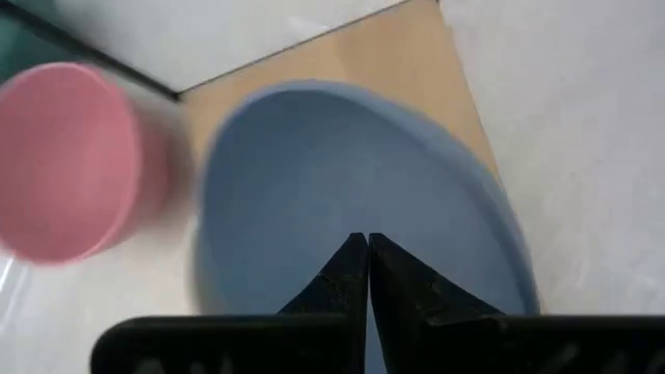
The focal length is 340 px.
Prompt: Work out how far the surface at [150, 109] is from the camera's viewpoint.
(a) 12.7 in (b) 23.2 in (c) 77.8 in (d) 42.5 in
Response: (a) 12.7 in

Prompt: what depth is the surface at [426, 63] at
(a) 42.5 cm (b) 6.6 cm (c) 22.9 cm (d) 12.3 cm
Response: (c) 22.9 cm

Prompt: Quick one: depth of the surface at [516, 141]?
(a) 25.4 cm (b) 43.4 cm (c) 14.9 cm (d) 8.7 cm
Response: (a) 25.4 cm

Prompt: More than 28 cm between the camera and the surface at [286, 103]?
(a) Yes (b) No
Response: (b) No

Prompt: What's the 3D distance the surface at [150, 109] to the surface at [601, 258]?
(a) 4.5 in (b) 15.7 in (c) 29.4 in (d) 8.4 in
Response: (b) 15.7 in

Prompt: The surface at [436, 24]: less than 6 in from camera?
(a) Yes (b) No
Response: (b) No

